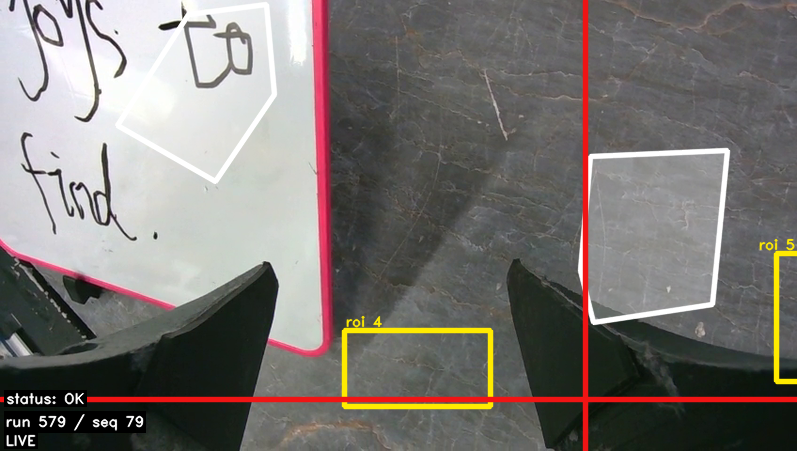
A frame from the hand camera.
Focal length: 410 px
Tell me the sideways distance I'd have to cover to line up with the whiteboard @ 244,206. From here, 9.5 centimeters left.
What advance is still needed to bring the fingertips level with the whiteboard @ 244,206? 9.0 centimeters ahead.
